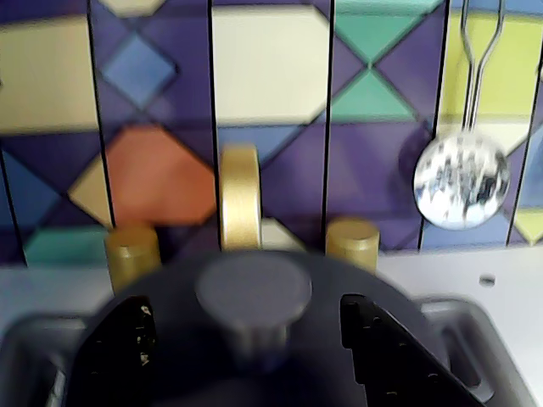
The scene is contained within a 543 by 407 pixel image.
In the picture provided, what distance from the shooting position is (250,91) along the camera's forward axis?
0.281 meters

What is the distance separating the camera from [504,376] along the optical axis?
229mm

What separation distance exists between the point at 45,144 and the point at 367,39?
176mm

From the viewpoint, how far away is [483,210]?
0.960ft

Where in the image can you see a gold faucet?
(239, 200)

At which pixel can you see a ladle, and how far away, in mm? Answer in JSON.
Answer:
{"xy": [461, 180], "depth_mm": 289}

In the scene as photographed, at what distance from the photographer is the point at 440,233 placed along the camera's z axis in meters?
0.322

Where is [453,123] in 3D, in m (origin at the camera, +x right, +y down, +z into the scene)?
(0.087, -0.041, 0.294)

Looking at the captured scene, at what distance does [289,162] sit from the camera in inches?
11.81

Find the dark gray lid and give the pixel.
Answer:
[169, 292]

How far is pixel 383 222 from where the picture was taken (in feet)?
1.044

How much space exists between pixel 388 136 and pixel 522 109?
0.074 metres

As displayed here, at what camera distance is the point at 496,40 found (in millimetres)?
273

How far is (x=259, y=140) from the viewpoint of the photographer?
0.963 feet

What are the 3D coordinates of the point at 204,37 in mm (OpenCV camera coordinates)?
(-42, -79, 268)

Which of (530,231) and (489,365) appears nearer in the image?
(489,365)

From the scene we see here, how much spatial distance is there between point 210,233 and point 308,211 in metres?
0.057

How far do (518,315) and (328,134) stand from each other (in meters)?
0.134
